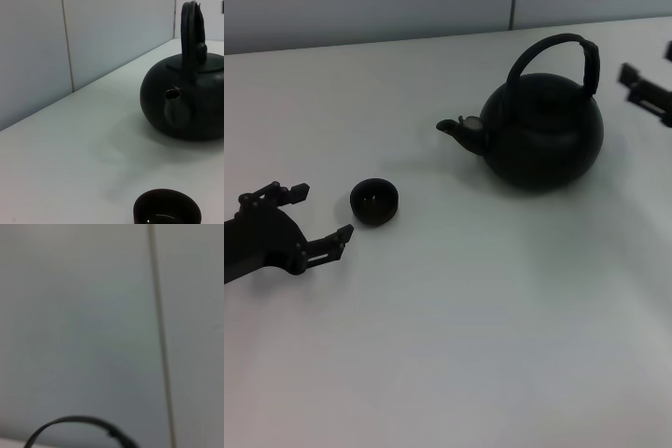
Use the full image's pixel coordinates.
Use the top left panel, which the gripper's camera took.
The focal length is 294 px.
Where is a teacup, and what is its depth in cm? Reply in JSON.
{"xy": [167, 211], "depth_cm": 25.8}
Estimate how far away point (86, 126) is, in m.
0.42
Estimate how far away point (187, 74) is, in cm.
32.3
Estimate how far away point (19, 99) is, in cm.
45.6
